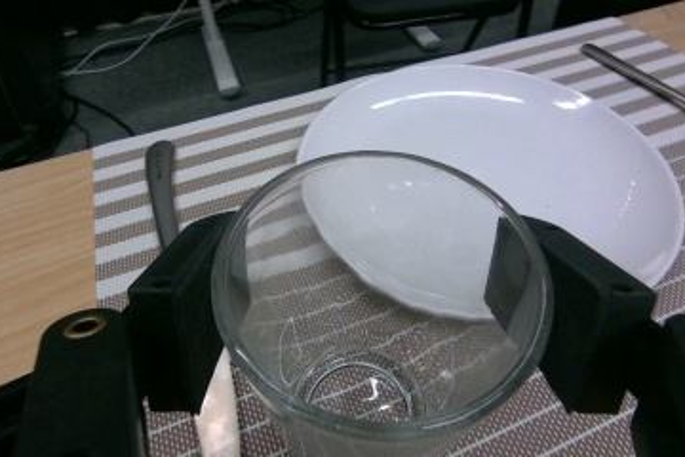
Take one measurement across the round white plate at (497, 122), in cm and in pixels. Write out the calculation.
True span ≈ 19.7 cm
Edge pixels: (345, 93), (684, 213)
Span in pixels = √((684 − 345)² + (213 − 93)²) = 360 px
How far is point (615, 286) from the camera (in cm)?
7.0
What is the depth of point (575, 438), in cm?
15.7
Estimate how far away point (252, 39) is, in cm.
156.1
